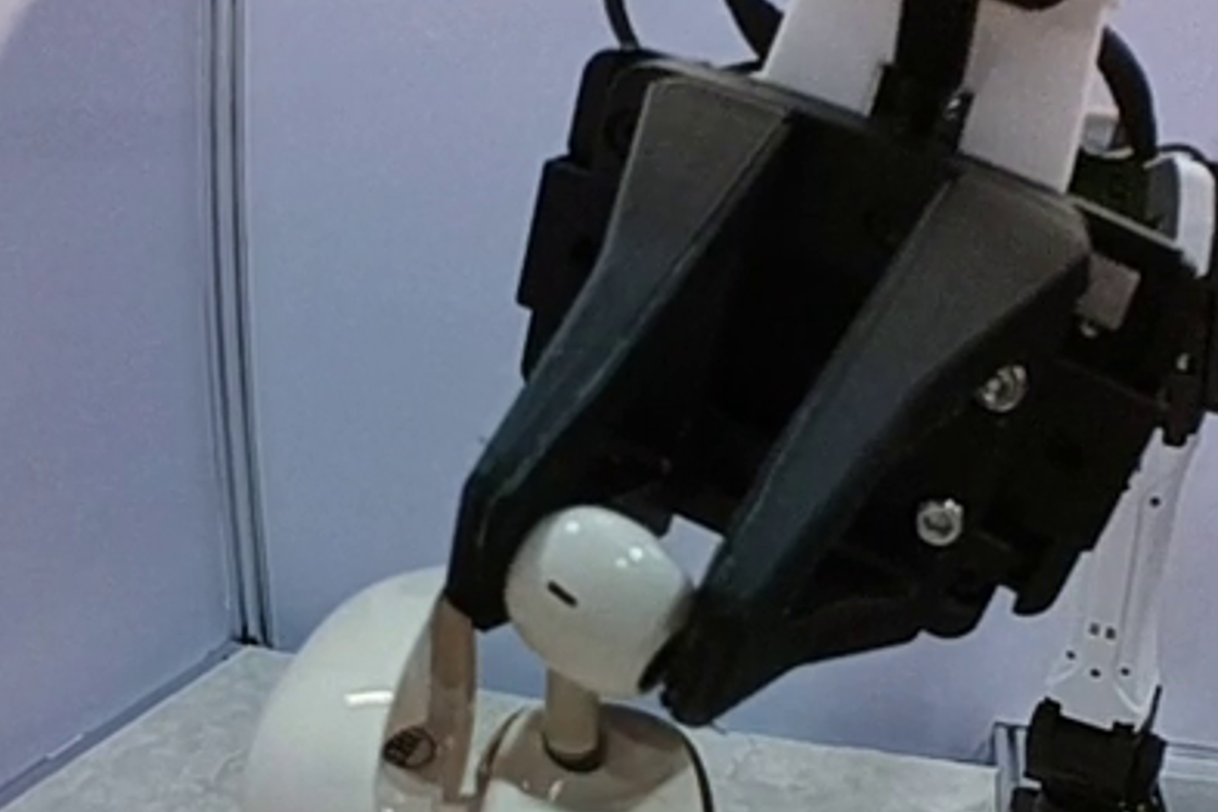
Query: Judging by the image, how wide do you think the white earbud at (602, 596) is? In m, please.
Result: 0.015m
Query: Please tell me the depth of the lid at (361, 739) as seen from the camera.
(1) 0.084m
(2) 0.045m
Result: 1
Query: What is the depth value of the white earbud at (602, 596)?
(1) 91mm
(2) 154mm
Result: 1
